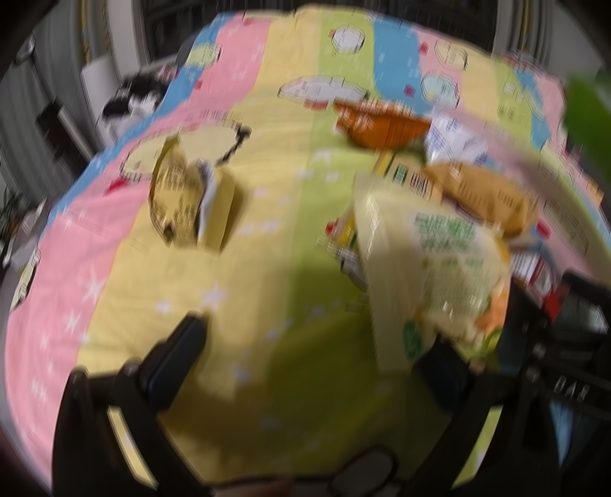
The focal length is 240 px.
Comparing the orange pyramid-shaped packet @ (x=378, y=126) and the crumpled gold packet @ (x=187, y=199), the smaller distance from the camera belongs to the crumpled gold packet.
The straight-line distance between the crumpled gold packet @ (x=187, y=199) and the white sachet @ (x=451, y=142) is 207 mm.
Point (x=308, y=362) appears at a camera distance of 91 mm.
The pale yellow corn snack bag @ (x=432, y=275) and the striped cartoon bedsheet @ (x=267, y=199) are 120 mm apart.
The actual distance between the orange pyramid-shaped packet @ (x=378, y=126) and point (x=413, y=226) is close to 128 mm.
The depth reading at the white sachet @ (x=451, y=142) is 161 mm.
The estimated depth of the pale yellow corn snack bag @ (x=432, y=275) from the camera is 76 mm.
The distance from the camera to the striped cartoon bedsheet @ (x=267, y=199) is 160 mm.
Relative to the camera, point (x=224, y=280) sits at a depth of 119 mm.
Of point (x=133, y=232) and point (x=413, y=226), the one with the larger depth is point (x=133, y=232).
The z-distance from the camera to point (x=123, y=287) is 109 mm.
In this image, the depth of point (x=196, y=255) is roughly 129 mm.
